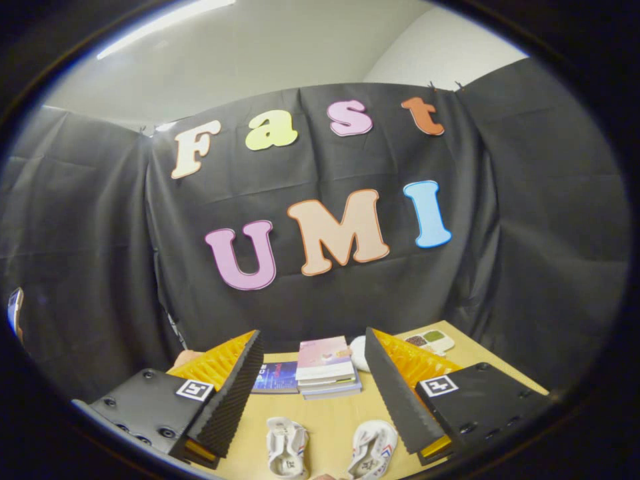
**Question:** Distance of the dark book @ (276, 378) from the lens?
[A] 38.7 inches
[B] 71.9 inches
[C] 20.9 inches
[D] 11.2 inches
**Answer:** C

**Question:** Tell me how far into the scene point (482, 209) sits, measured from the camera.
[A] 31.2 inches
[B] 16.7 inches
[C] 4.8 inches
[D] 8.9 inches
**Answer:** A

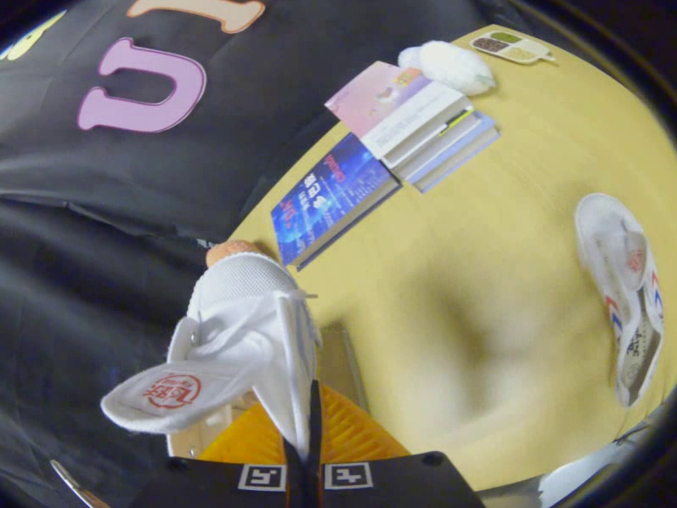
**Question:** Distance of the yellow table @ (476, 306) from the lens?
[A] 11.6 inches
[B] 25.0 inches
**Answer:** A

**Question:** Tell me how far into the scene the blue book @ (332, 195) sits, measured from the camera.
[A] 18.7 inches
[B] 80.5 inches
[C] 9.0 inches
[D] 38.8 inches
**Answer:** A

